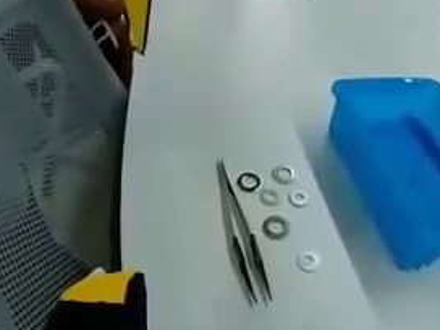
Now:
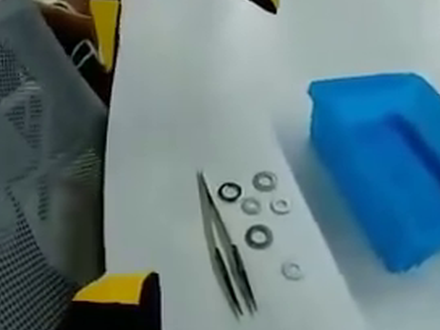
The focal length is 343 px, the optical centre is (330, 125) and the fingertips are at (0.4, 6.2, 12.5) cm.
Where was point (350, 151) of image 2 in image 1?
[368, 150]
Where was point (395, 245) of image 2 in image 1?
[406, 243]
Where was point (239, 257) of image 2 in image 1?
[256, 247]
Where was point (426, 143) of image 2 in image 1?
out of view
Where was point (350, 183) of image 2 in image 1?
[367, 181]
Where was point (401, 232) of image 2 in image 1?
[413, 232]
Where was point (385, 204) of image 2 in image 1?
[403, 204]
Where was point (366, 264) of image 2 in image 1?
[378, 260]
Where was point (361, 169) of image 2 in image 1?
[381, 168]
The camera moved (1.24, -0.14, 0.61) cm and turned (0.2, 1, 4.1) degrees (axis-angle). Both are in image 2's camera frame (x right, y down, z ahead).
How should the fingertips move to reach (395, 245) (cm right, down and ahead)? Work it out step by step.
Same point in image 1: (406, 243)
Lens distortion: too large to triangulate
Depth by eye ≈ 20.7 cm
Right of the camera ≈ 4.1 cm
Down from the camera ≈ 7.6 cm
From the fingertips = (right, down, depth) - fingertips = (4.1, 7.6, 20.7) - (0.4, 6.2, 12.5) = (3.7, 1.4, 8.2) cm
Would closing now pinch that exact spot? no
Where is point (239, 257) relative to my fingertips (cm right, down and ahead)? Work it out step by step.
Same point in image 1: (256, 247)
Lens distortion: too large to triangulate
Depth by eye ≈ 20.6 cm
Right of the camera ≈ -6.0 cm
Down from the camera ≈ 8.6 cm
From the fingertips = (right, down, depth) - fingertips = (-6.0, 8.6, 20.6) - (0.4, 6.2, 12.5) = (-6.4, 2.4, 8.1) cm
Would closing now pinch that exact spot? no
